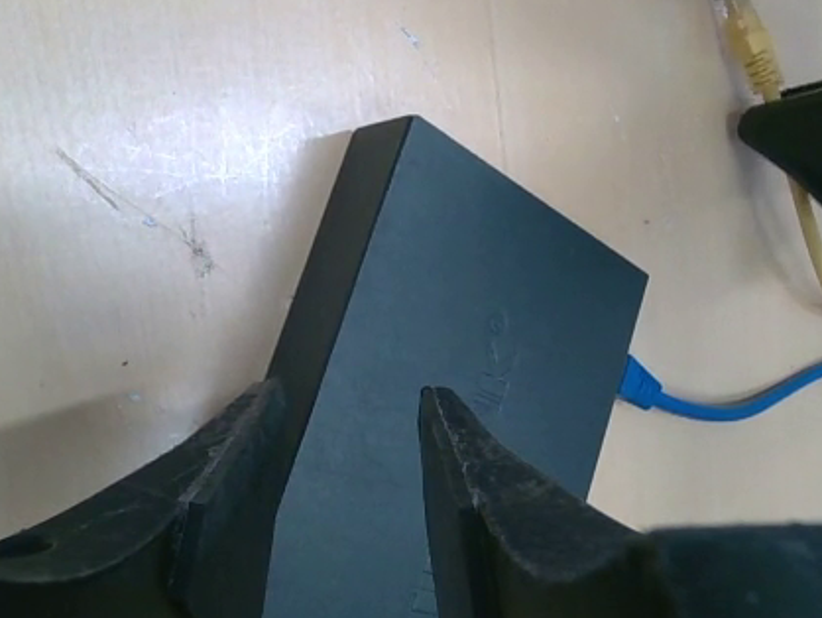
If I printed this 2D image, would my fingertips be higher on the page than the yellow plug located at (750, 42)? no
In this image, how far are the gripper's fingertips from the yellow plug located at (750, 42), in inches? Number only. 8.9
